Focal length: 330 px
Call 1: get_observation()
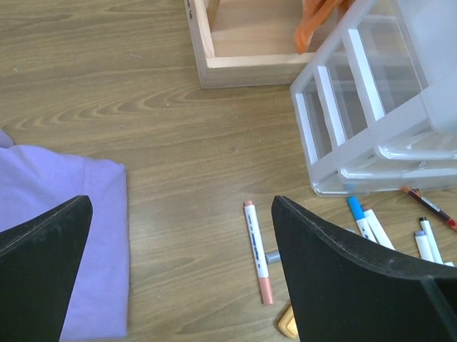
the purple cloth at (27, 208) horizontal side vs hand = left
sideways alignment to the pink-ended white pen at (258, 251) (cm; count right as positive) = 8.4
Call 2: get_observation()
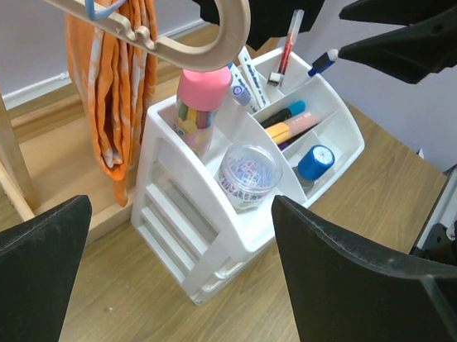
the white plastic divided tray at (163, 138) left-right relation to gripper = left
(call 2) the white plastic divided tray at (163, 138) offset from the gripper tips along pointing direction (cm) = 13.9
